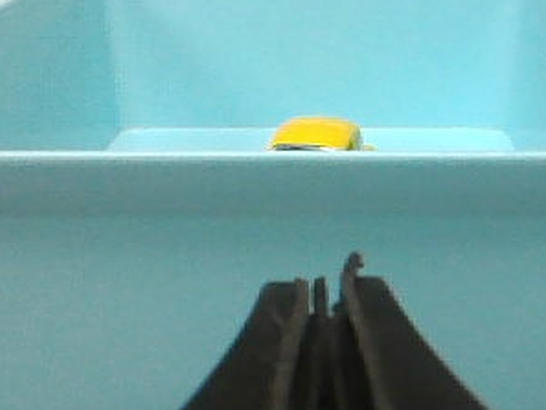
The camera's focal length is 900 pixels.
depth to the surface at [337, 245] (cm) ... 19.9
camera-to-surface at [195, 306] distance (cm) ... 20.8
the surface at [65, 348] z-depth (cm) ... 21.5
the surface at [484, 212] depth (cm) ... 19.2
